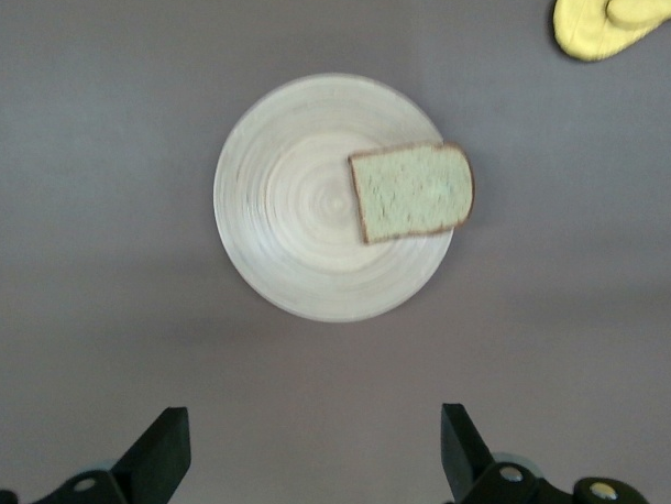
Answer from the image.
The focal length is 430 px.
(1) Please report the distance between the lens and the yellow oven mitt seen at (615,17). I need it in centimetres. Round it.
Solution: 48
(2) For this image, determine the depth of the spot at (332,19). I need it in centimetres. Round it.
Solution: 53
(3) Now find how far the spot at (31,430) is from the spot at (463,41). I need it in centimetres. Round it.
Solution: 82
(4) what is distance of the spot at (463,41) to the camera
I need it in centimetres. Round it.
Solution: 52
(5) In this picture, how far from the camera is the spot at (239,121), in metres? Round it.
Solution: 0.56
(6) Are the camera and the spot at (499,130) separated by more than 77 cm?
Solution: No
